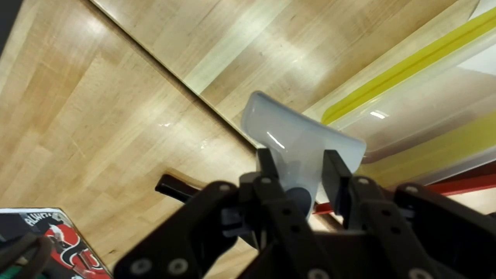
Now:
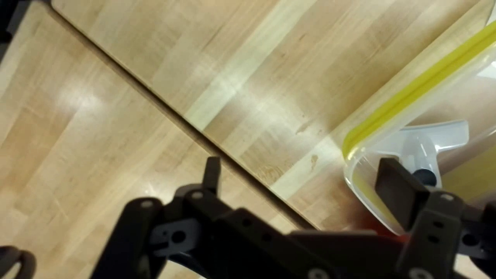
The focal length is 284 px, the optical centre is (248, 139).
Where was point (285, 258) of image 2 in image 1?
on the gripper
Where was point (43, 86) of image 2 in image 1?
[56, 44]
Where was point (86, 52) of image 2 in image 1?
[93, 16]
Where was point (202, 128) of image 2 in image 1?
[199, 92]
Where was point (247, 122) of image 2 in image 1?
[239, 91]
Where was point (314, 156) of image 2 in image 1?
hidden
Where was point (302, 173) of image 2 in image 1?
hidden
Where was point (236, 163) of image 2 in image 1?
[228, 124]
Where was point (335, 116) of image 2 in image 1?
[318, 92]
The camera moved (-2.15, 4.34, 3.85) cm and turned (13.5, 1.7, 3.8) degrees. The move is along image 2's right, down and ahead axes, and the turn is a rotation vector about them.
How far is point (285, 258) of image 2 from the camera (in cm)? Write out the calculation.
In image 1: it moves with the camera, so can't triangulate
Estimated depth ≈ 7.5 cm
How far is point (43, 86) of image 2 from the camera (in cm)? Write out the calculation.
In image 1: (56, 44)
Lens distortion: small
Corrected for the turn = (56, 44) rotated by (-13.5, -1.7, -3.8) degrees = (49, 126)
Parallax in y = 126 - 86 = 40 px
Pixels from centre = 126 - 139 = -13 px
Depth = (focal length · move down - pixels from centre · move ahead) / parallax = (284 · 4.34 - (-13) · 3.85) / 40 = (1232.56 - (-50.05)) / 40 = 1282.61 / 40 = 32.1 cm
